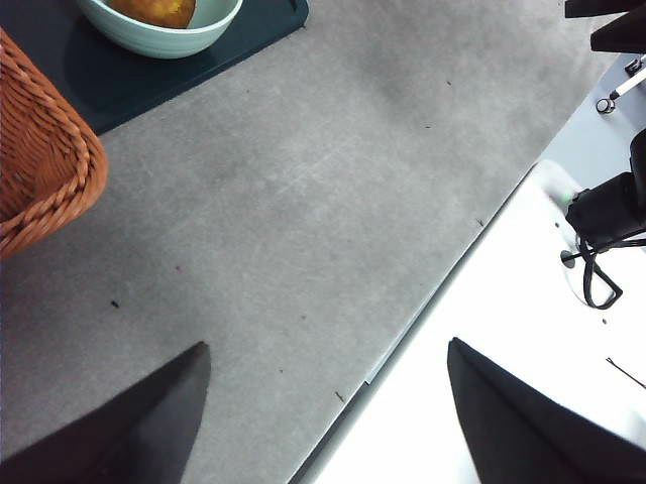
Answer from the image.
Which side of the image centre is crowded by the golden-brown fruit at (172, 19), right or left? Left
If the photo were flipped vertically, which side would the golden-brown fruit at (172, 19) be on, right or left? Left
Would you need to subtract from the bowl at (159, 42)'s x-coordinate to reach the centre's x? No
